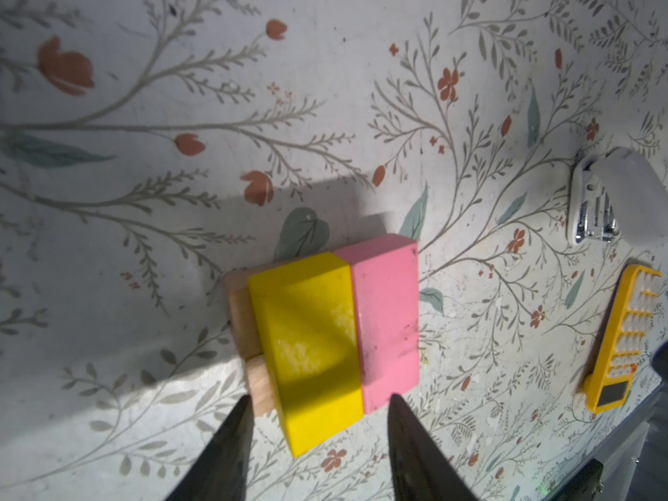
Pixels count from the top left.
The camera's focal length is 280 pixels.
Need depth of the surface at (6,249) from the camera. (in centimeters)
about 7.0 cm
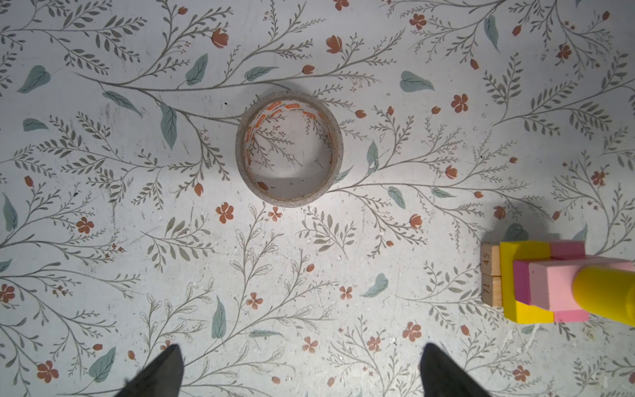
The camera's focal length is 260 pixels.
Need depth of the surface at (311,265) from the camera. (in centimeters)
about 23.5 cm
